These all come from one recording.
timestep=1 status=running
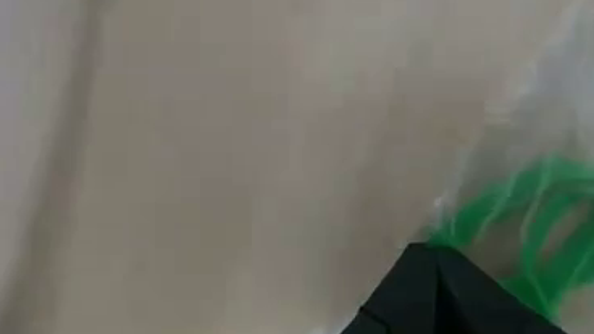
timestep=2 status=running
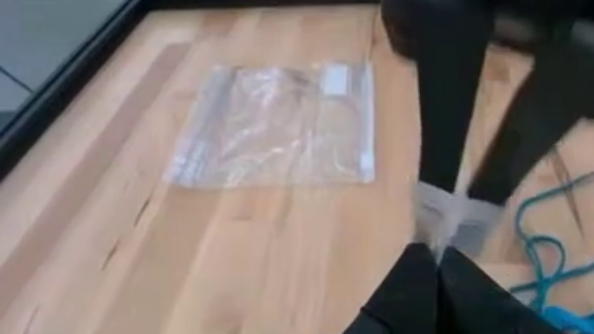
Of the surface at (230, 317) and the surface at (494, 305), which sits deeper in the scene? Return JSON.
{"answer": "surface at (230, 317)"}
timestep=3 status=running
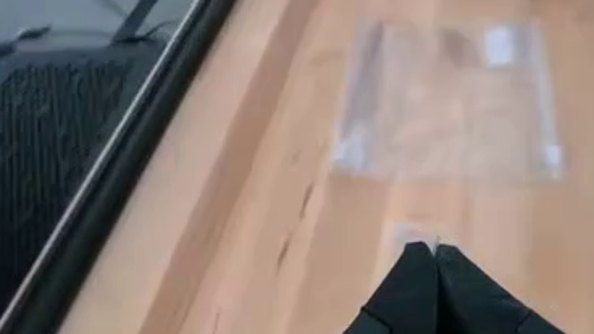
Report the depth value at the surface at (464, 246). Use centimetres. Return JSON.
{"answer_cm": 30.1}
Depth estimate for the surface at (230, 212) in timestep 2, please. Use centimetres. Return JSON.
{"answer_cm": 37.7}
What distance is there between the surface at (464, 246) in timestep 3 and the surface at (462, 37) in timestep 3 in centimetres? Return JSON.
{"answer_cm": 19.2}
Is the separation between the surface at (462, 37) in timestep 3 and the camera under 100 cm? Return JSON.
{"answer": true}
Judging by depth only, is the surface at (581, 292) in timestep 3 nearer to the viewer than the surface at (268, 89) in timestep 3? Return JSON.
{"answer": true}
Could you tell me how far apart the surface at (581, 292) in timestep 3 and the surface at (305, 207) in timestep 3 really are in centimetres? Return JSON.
{"answer_cm": 17.6}
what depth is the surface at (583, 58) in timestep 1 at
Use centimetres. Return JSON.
{"answer_cm": 9.9}
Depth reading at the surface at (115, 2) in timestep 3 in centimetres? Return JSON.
{"answer_cm": 196.6}
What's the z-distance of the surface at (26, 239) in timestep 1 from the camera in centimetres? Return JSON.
{"answer_cm": 12.6}
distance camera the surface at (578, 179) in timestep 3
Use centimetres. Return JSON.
{"answer_cm": 30.7}
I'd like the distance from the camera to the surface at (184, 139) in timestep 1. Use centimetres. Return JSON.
{"answer_cm": 11.7}
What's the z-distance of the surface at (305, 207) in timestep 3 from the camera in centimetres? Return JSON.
{"answer_cm": 34.8}
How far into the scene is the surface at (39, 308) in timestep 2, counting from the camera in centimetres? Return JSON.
{"answer_cm": 34.4}
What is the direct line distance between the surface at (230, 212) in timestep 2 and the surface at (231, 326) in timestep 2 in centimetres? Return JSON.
{"answer_cm": 9.3}
